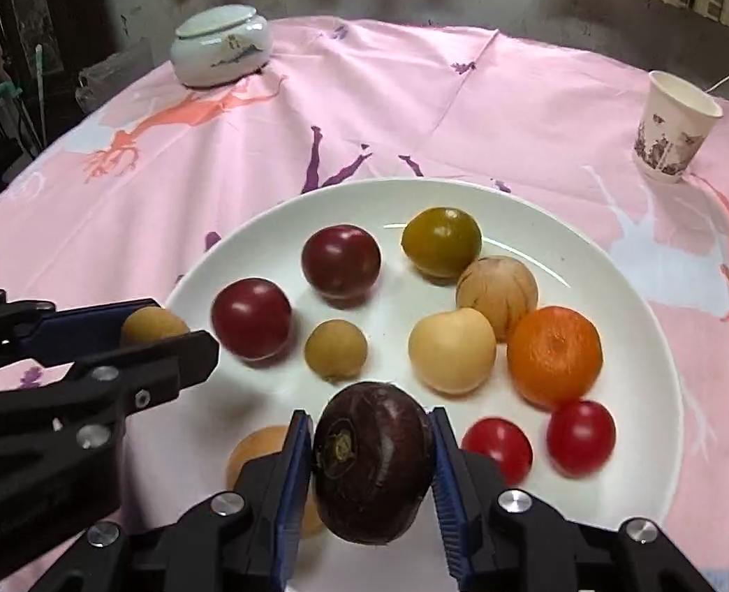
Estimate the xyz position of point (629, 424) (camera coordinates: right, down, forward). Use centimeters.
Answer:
(12.3, 5.9, 16.5)

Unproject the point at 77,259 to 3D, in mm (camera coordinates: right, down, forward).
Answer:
(-228, -32, 287)

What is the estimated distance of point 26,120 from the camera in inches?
50.05

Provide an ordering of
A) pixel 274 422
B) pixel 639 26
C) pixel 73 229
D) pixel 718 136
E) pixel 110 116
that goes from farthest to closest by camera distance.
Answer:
pixel 639 26 > pixel 110 116 > pixel 718 136 > pixel 73 229 > pixel 274 422

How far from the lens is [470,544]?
6.7cm

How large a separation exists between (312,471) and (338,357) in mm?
86

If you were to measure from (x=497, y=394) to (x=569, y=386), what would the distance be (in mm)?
38

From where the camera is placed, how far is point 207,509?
72 millimetres

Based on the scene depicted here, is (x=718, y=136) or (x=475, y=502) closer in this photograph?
(x=475, y=502)

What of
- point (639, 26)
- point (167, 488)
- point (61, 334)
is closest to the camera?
point (61, 334)

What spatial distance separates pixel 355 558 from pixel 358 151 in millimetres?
288

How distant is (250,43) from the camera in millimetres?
449

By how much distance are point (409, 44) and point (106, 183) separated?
1.308ft

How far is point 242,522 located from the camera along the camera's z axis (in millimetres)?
71

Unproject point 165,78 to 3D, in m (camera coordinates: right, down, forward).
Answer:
(-0.284, -0.312, 0.508)

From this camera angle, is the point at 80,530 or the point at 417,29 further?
the point at 417,29

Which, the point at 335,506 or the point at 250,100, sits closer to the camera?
the point at 335,506

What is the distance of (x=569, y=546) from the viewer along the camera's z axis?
0.059 m

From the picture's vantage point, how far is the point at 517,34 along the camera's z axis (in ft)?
2.819

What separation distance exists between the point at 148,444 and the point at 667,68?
3.840 ft

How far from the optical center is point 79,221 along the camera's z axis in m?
0.318

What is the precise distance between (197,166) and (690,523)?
0.424 metres

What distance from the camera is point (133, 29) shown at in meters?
1.188
